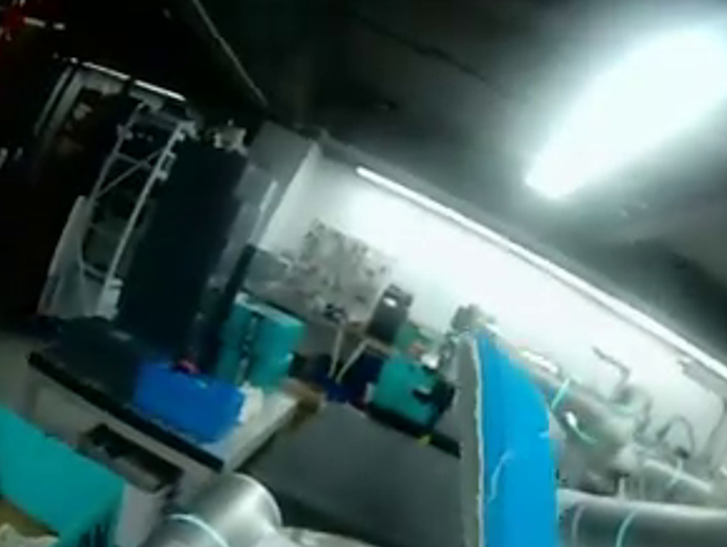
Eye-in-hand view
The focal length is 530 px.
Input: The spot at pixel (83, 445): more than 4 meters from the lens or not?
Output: no
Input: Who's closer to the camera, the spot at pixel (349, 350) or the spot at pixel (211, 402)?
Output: the spot at pixel (211, 402)
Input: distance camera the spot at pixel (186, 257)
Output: 1.80 meters
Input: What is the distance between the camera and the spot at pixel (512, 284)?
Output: 5.85 meters
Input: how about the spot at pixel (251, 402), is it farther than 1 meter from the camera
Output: yes
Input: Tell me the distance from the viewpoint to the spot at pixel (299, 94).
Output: 5.85 meters
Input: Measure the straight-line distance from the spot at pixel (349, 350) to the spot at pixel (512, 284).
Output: 2.00 meters
